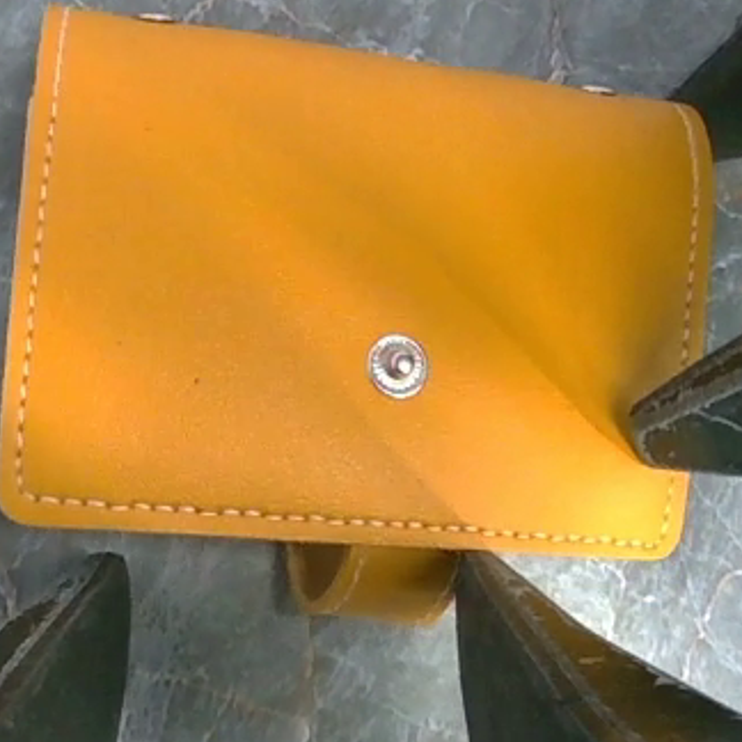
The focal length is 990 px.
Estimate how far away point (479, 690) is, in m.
0.131
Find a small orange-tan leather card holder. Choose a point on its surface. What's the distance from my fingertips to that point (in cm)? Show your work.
Where the fingertips would meet: at (288, 578), depth ~ 14.9 cm
Small orange-tan leather card holder: at (362, 250), depth ~ 13.9 cm
Forward = object depth - fingertip depth = 13.9 - 14.9 = -1.0 cm
Right of the fingertips ~ 1.0 cm
Down from the fingertips ~ -4.7 cm
Total distance = sqrt(forward**2 + right**2 + down**2) = sqrt((-1.0)**2 + 1.0**2 + (-4.7)**2) = 4.9 cm
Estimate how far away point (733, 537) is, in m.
0.177
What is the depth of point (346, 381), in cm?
13.7
